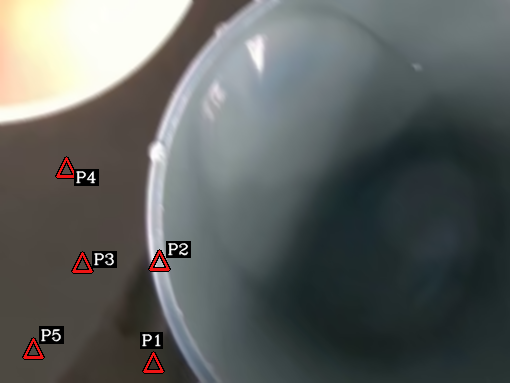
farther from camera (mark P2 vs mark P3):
Mark P3
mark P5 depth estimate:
29.9 centimetres
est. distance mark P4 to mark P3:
6.3 centimetres
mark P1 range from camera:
8.0 centimetres
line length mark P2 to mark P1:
2.0 centimetres
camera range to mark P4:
24.8 centimetres
